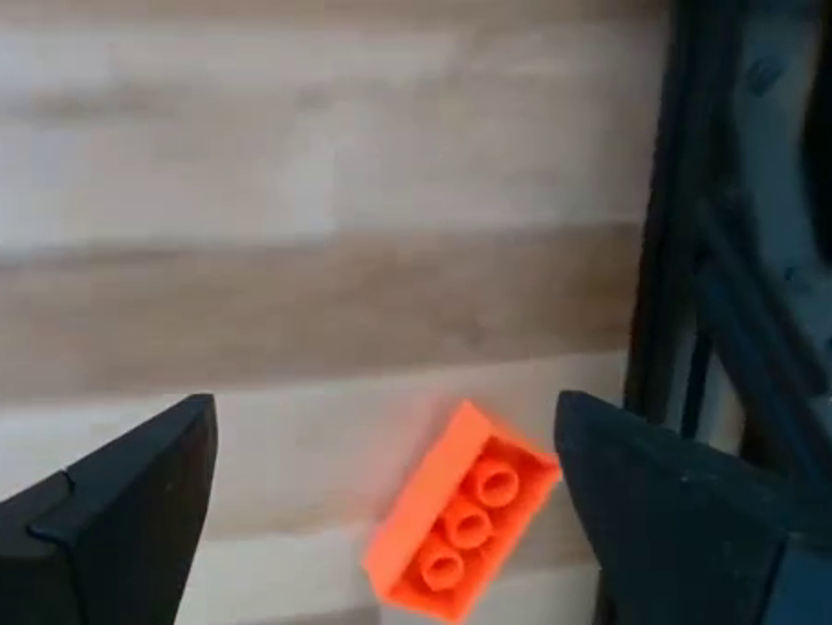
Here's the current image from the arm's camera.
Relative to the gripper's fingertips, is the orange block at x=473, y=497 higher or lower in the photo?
lower

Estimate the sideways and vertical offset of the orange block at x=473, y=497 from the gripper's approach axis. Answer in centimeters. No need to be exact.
right: 3 / down: 6

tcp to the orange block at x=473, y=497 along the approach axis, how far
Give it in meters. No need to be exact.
0.06

